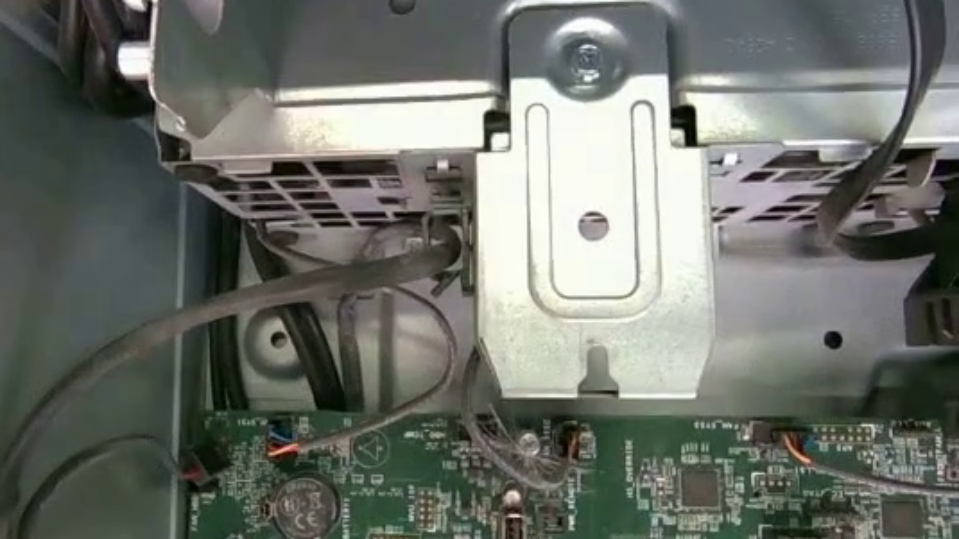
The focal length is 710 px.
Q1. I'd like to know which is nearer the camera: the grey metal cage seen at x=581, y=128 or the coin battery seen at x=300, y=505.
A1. The grey metal cage

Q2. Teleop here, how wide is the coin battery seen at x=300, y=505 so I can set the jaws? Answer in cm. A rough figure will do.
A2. Approximately 2 cm

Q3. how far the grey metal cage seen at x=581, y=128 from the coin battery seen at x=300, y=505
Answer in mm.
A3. Approximately 142 mm

